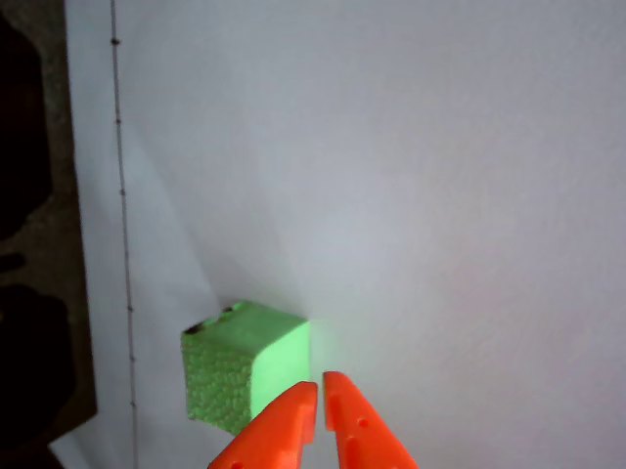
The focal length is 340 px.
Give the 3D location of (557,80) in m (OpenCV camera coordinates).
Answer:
(0.051, -0.033, 0.069)

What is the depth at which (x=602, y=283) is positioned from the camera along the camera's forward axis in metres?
0.072

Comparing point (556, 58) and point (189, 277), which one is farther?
point (189, 277)

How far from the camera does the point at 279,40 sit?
0.103 meters

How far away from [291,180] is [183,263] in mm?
72

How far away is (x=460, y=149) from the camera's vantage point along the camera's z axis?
8.2 cm

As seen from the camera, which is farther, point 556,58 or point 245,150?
point 245,150

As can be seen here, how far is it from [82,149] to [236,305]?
0.121 m

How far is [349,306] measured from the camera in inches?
4.25

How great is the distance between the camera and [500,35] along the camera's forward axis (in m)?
0.073

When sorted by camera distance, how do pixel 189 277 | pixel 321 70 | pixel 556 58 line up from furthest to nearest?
pixel 189 277 > pixel 321 70 > pixel 556 58

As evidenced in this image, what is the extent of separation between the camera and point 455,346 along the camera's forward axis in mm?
91

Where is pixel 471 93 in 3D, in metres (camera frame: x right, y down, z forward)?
(0.037, -0.034, 0.079)

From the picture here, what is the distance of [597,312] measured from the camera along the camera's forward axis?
73 millimetres

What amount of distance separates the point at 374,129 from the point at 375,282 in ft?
0.144

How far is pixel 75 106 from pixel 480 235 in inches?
7.53

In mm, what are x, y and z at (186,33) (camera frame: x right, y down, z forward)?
(-45, -74, 123)

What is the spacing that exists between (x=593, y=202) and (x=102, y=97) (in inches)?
7.34

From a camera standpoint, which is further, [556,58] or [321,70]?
[321,70]

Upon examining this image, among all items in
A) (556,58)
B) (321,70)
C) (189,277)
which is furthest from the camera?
(189,277)

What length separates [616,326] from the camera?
2.83 inches

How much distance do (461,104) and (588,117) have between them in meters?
0.025

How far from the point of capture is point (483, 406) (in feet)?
0.295
